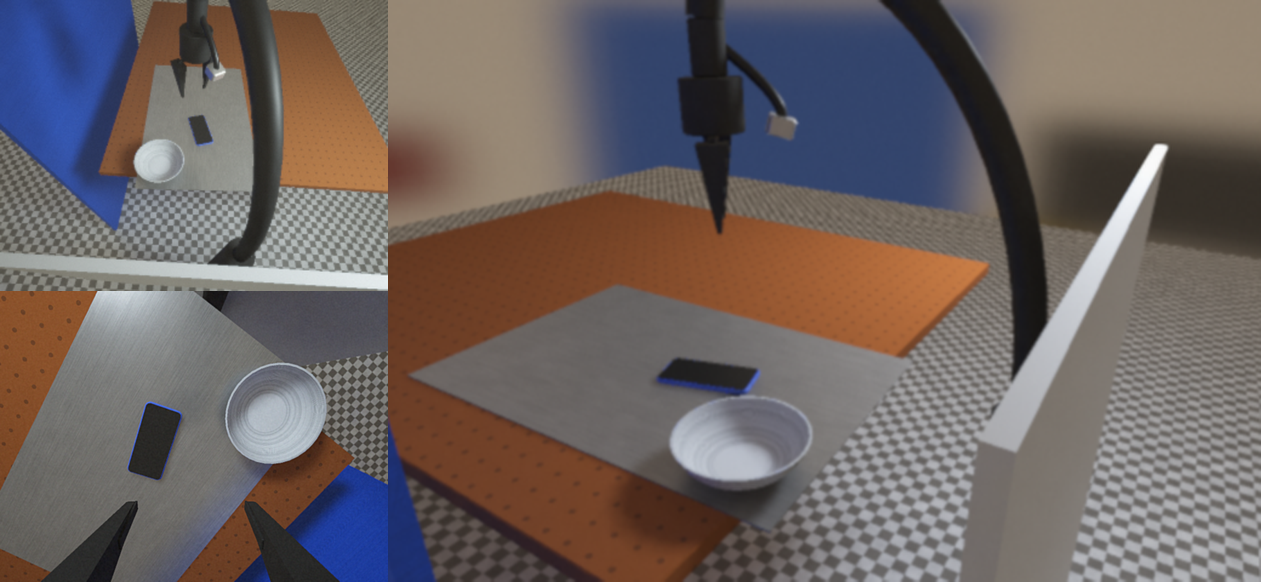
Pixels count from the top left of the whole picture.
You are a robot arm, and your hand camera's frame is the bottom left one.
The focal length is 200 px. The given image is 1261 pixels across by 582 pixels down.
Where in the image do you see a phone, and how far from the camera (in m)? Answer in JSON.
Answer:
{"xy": [154, 440], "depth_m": 0.384}

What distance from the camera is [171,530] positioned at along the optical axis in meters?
0.45

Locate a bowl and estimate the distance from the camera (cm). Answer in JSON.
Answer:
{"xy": [276, 413], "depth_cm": 37.9}

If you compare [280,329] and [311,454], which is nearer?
[311,454]

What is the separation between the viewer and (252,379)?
1.126ft

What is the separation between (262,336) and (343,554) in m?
0.89

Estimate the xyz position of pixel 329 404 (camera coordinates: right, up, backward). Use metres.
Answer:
(0.885, 0.208, -1.305)

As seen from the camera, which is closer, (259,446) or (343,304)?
(259,446)

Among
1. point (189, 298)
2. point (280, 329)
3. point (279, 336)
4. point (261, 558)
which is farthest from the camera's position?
point (279, 336)

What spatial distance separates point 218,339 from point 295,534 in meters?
0.60

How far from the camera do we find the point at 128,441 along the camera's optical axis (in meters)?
0.39

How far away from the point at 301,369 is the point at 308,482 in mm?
242

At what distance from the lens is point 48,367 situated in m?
0.36

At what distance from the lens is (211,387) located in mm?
369

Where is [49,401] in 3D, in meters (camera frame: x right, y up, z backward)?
(-0.268, 0.065, -0.371)

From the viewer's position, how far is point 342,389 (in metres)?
1.28

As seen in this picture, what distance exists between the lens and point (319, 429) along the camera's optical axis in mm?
346

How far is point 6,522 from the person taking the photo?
17.05 inches

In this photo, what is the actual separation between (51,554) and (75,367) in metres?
0.42
